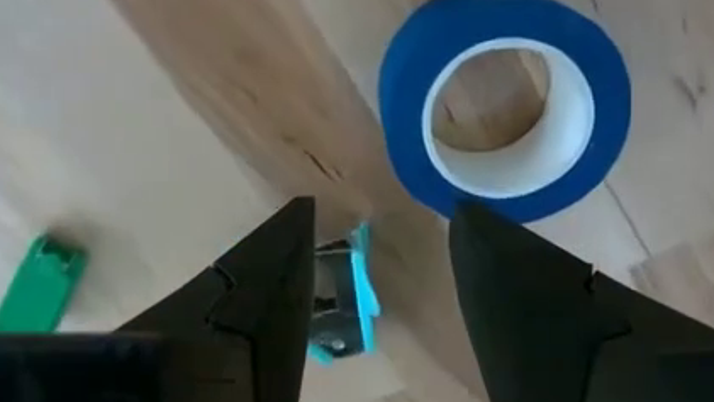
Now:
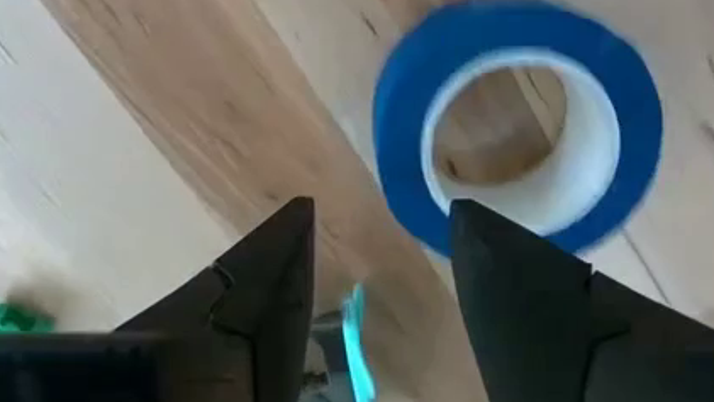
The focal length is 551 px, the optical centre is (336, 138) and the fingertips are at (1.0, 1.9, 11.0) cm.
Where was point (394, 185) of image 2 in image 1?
[397, 148]
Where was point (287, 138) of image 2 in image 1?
[302, 87]
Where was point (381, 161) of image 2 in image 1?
[386, 124]
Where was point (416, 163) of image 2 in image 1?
[417, 131]
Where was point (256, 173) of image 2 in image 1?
[273, 118]
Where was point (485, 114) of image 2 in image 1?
[484, 76]
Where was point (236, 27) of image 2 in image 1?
out of view
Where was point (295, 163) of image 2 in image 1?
[308, 110]
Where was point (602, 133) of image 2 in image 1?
[580, 107]
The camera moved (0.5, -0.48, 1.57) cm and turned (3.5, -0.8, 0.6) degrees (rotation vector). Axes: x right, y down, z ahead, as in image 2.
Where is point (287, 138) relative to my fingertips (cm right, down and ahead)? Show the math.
Same point in image 1: (302, 87)
Lens distortion: small
Corrected for the turn = (302, 87) rotated by (-3.5, 0.8, -0.6) degrees = (309, 121)
Disparity in x = 309 - 287 = 22 px
Pixels from centre = 309 - 336 = -27 px
Depth = (focal length * move right - pixels from centre * move ahead) / disparity = (551 * 0.5 - (-27) * 1.57) / 22 = (275.5 - (-42.39)) / 22 = 317.89 / 22 = 14.4 cm
Right of the camera = (x - centre x) * depth / focal length = (287 - 336) * 14.4 / 551 = -1.3 cm
Down from the camera = (y - centre y) * depth / focal length = (138 - 138) * 14.4 / 551 = 0.0 cm
Offset = (right, down, depth) - fingertips = (-1.3, 0.0, 14.4) - (1.0, 1.9, 11.0) = (-2.3, -1.9, 3.4) cm
Between the fingers? no
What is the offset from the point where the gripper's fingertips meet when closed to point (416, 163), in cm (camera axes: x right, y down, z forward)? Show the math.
Same point in image 1: (417, 131)
Lens distortion: small
Corrected for the turn = (417, 131) rotated by (-3.5, 0.8, -0.6) degrees = (425, 164)
Disparity in x = 425 - 416 = 9 px, too small to triangulate
Depth by eye: about 12.1 cm
Right of the camera = (x - centre x) * depth / focal length = (416 - 336) * 12.1 / 551 = 1.8 cm
Down from the camera = (y - centre y) * depth / focal length = (163 - 138) * 12.1 / 551 = 0.5 cm
Offset = (right, down, depth) - fingertips = (1.8, 0.5, 12.1) - (1.0, 1.9, 11.0) = (0.8, -1.4, 1.1) cm
Between the fingers? no
